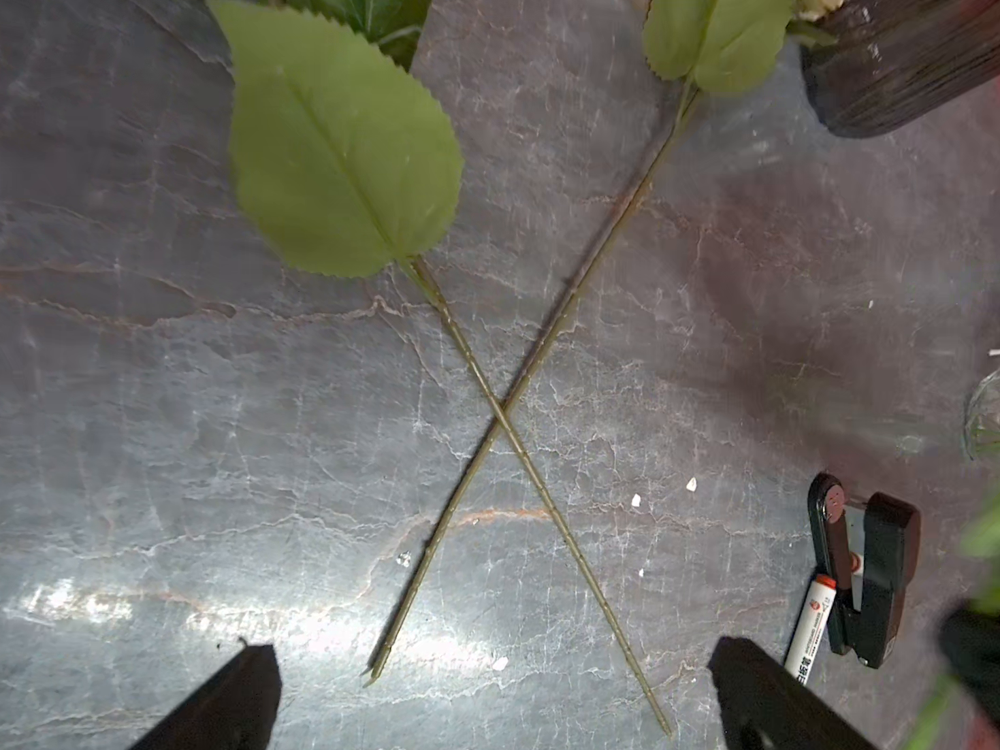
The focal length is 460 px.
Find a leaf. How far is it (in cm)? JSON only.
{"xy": [346, 156], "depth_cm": 14.2}
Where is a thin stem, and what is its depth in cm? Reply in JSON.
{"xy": [563, 312], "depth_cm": 23.7}
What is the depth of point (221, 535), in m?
0.178
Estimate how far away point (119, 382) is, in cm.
16.0
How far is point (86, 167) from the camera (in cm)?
15.2
